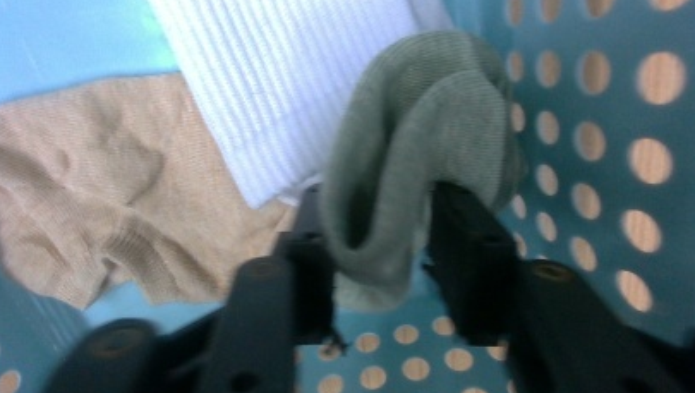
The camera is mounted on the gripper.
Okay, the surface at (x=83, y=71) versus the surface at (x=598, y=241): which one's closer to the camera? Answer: the surface at (x=598, y=241)
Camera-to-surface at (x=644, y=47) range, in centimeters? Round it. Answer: 7 centimeters
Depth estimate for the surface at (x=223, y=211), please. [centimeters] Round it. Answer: 13 centimeters
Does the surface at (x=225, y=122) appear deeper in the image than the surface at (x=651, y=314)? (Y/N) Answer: Y
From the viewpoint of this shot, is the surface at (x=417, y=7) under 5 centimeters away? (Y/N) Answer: N
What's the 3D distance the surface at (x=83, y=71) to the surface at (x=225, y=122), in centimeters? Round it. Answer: 5 centimeters
